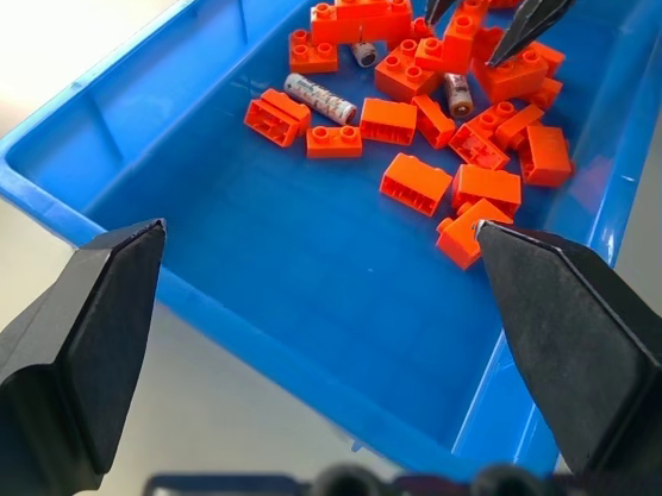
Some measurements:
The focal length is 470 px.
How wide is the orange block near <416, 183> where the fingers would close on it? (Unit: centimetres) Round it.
Roughly 3 centimetres.
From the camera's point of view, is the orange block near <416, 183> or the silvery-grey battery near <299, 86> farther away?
The silvery-grey battery.
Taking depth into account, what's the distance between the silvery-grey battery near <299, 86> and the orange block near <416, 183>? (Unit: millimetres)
Roughly 90 millimetres.
